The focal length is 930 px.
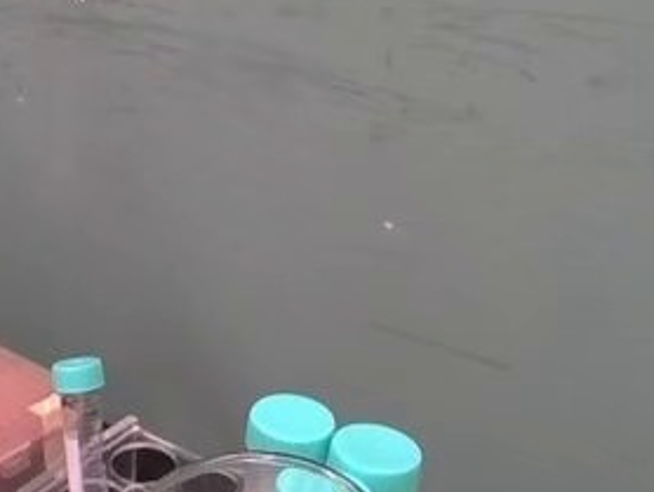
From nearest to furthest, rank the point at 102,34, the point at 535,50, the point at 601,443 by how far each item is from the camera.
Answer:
the point at 535,50 → the point at 601,443 → the point at 102,34

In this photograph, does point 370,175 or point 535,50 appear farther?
point 370,175

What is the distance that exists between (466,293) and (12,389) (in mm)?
367

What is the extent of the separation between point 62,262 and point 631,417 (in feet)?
1.825

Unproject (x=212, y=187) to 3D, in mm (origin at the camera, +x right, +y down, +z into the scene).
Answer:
(-102, -52, 811)

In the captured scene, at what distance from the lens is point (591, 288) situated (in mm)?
678

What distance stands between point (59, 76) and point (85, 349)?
0.966 ft

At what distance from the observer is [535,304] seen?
2.305ft

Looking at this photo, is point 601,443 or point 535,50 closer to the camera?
point 535,50

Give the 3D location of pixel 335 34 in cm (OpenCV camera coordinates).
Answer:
(0.4, -16.0, 70.8)

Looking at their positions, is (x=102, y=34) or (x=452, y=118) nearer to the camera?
(x=452, y=118)

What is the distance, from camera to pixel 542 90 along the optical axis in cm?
65.0

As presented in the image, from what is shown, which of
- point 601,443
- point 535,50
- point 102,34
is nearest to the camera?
point 535,50

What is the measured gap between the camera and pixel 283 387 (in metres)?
0.844

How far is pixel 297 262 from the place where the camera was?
2.603 feet

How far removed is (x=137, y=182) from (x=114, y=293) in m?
0.130

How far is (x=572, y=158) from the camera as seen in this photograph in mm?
656

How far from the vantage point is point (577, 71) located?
635 mm

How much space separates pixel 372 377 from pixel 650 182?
0.908 ft

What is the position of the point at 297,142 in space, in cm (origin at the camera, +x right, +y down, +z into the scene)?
(-2.6, -8.4, 75.5)

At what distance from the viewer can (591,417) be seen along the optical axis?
27.96 inches

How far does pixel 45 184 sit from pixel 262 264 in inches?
10.36

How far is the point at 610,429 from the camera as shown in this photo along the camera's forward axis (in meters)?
0.706
